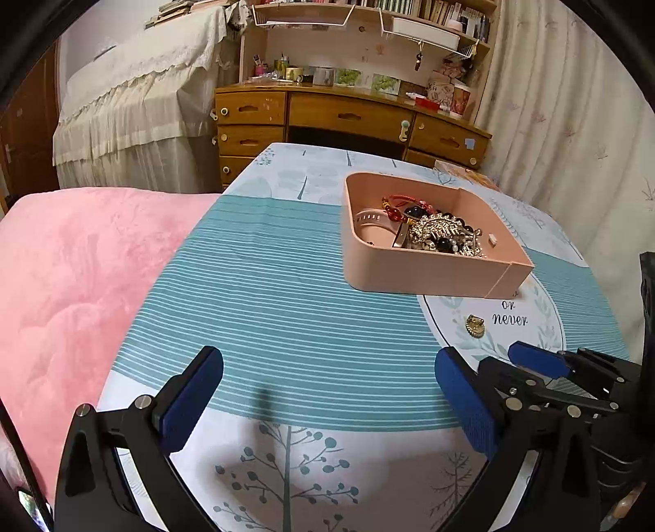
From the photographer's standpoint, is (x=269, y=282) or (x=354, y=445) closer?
(x=354, y=445)

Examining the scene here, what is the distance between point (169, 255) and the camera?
368 millimetres

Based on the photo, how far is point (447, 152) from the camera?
85.9 centimetres

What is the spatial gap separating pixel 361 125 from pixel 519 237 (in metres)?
0.786

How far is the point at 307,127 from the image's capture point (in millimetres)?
891

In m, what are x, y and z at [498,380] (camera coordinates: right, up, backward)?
(0.112, -0.067, -0.125)

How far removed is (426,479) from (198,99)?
4.362 feet

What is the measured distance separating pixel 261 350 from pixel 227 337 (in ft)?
0.087

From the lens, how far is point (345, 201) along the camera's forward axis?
0.219 meters

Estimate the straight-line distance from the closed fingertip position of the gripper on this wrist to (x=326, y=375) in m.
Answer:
0.032

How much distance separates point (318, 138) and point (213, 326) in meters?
1.002

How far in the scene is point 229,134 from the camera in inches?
36.70

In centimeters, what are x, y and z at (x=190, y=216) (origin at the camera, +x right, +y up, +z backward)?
(-27.6, 12.5, -45.0)

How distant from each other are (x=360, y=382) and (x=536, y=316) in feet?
0.693

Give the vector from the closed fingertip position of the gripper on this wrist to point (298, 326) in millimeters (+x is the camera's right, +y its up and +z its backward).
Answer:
(-19, 1, -41)

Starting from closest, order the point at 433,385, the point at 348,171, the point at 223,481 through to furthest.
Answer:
the point at 223,481 → the point at 433,385 → the point at 348,171

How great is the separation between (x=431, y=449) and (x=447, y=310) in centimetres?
11.5

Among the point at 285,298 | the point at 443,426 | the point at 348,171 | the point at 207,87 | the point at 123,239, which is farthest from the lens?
the point at 207,87

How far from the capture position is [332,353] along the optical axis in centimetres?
16.1

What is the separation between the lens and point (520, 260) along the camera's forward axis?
0.193 metres

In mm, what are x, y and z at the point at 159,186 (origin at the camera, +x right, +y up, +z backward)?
(-877, 478, -1050)

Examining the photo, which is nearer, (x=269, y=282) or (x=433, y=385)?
(x=433, y=385)

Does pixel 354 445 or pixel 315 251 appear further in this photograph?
pixel 315 251

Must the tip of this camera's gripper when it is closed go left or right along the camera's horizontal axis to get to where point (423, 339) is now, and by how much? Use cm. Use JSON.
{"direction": "right", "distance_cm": 7.3}

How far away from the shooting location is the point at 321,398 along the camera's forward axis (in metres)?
0.139

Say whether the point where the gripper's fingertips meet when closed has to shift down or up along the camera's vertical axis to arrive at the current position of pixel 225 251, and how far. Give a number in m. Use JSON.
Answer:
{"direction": "up", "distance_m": 0.058}

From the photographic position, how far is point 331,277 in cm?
20.6
